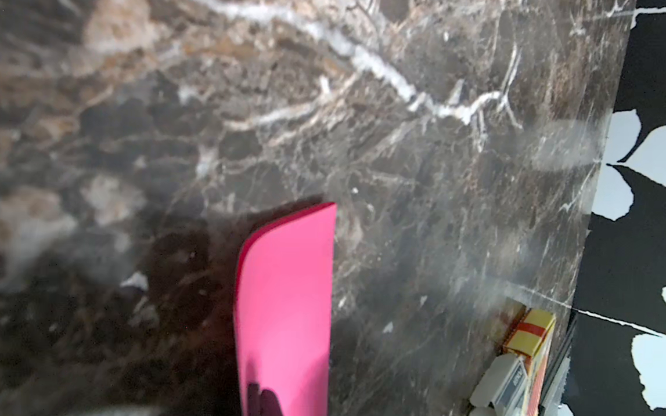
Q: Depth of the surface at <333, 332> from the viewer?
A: approximately 13.1 cm
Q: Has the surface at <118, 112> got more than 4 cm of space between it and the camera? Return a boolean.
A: true
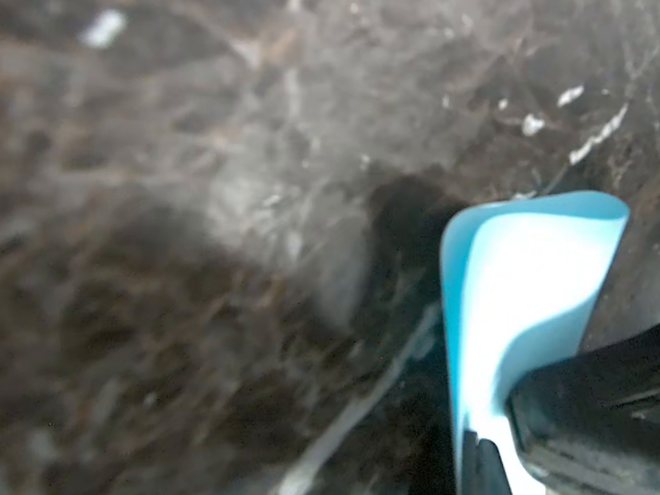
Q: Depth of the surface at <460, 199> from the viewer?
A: approximately 7.6 cm
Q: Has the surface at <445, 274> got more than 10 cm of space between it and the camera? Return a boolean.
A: false
